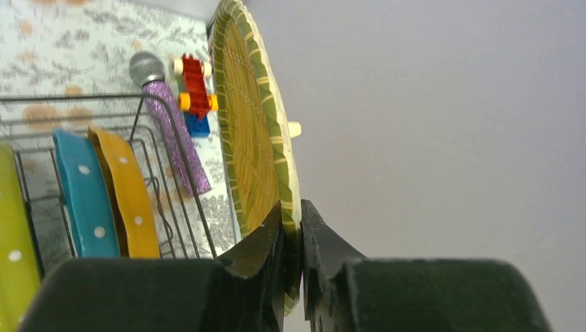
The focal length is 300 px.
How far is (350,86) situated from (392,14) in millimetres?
78

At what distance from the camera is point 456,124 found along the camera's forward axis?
0.236m

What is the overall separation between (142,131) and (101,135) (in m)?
0.201

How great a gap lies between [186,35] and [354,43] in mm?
375

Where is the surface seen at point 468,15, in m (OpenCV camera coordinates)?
(0.133, -0.118, 0.227)

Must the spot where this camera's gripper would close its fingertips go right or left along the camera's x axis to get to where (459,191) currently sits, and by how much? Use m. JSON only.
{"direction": "right", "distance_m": 0.131}

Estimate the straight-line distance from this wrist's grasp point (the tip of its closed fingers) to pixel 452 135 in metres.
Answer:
0.161

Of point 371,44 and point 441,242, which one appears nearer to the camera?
point 441,242

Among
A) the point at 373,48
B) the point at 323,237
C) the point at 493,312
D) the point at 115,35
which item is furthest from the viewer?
the point at 115,35

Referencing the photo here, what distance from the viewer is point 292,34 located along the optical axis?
1.342 feet

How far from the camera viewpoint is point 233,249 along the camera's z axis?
0.086 m

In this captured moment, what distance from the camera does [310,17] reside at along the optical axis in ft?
1.237

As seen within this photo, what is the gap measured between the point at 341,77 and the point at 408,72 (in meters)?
0.086

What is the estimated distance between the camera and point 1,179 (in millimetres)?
209

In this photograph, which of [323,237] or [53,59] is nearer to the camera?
[323,237]

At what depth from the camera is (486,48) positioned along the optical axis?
217 mm

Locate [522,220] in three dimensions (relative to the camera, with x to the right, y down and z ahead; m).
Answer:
(0.155, 0.035, 0.202)

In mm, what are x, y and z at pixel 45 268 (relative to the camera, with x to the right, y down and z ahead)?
(-294, 116, 346)

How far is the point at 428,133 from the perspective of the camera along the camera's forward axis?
25.5cm

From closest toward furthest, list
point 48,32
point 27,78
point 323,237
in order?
point 323,237, point 27,78, point 48,32

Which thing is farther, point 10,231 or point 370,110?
point 370,110

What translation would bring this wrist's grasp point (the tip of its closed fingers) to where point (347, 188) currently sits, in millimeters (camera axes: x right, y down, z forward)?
(59, 3, 184)

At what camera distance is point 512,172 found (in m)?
0.206

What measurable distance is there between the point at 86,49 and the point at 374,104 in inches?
17.25

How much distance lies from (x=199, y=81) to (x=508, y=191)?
17.61 inches

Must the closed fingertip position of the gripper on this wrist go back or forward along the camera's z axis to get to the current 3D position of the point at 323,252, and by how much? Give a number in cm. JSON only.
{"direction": "back", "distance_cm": 6.8}

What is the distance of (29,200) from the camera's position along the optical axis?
0.352m
